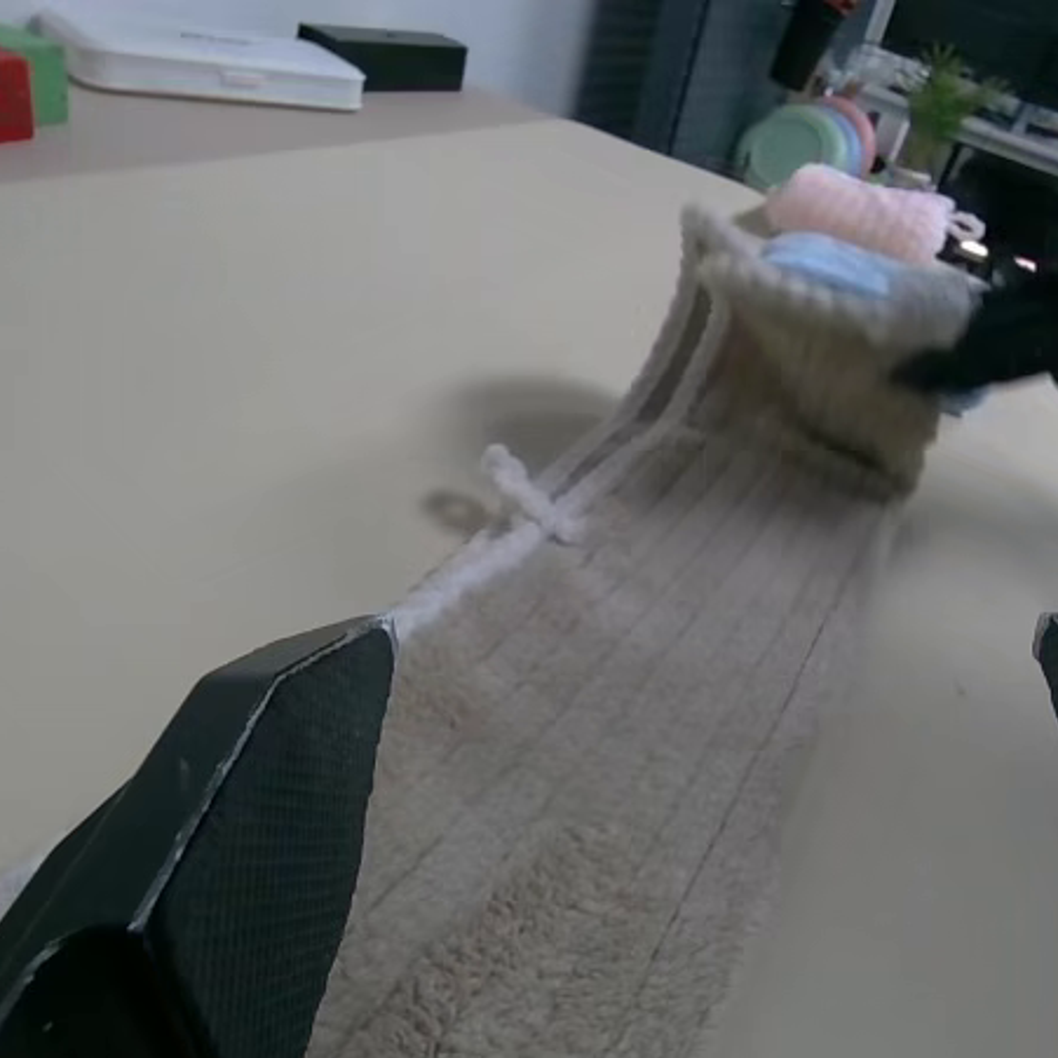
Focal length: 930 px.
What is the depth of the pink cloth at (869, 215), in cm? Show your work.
Physical span ≈ 14.2 cm
Endpoints: (774, 191), (949, 235)
Apparent span = sqrt((949 - 774)^2 + (235 - 191)^2) = 180 px
Distance from the camera = focal length * physical span / apparent span = 930 * 14.2 / 180 = 73.4 cm
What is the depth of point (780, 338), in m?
0.34
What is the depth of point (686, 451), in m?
0.35
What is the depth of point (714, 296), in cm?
34.5
